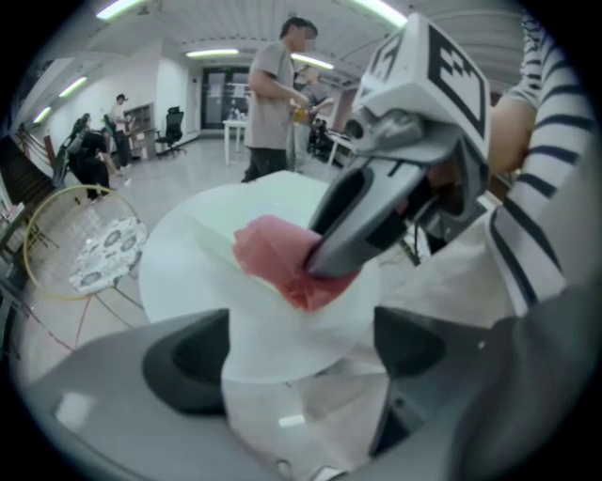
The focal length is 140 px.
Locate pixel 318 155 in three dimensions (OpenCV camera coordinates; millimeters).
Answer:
(452, -2436, 3650)

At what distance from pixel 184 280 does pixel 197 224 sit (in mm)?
92

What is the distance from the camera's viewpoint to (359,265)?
0.108m

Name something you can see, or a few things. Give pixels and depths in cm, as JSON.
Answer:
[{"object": "cloth", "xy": [277, 259], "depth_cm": 10.8}]

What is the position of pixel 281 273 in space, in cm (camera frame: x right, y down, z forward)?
(-1.7, 2.7, 11.3)

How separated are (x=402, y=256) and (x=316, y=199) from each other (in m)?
1.689

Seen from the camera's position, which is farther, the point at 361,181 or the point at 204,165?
the point at 204,165

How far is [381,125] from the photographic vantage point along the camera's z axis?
86mm

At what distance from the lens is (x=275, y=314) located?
181mm

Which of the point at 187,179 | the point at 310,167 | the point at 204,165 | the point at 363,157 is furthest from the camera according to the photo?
the point at 310,167

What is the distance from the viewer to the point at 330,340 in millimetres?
164

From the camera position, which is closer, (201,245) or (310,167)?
(201,245)

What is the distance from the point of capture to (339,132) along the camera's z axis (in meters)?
3.405

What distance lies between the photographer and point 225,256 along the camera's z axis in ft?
0.724

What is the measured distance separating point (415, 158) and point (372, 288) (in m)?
0.229

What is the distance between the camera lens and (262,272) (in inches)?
4.31

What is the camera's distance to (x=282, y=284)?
4.61 inches

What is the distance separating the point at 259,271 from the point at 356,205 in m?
0.092
